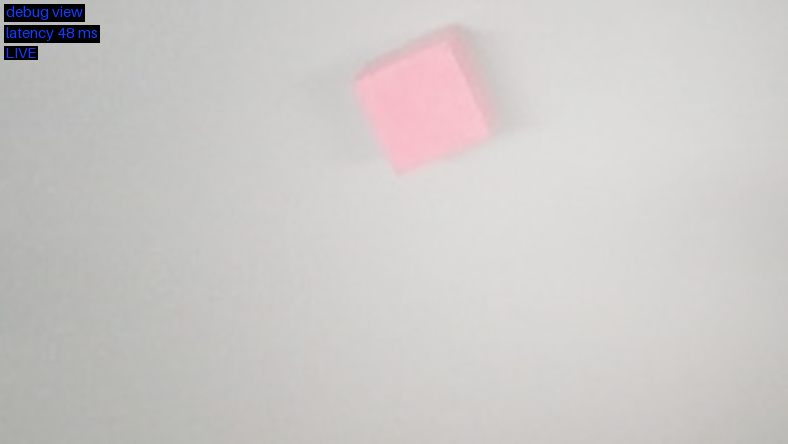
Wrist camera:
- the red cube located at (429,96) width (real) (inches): 1.6
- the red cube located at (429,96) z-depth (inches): 17.1
